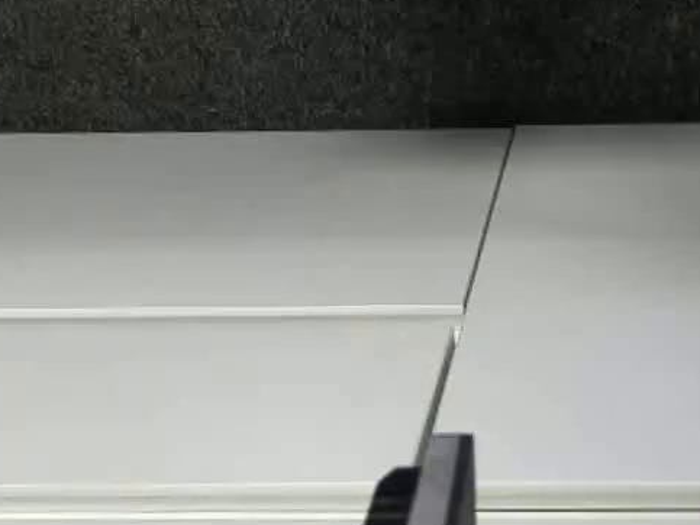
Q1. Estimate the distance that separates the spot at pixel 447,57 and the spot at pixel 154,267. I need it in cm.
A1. 54.8 cm.

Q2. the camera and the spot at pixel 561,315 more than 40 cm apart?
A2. Yes.

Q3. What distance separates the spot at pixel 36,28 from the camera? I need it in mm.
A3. 1223 mm.

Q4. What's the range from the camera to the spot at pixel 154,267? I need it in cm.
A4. 67.4 cm.

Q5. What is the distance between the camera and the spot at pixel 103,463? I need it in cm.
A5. 42.4 cm.

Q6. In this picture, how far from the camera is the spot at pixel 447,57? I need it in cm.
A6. 112.8 cm.

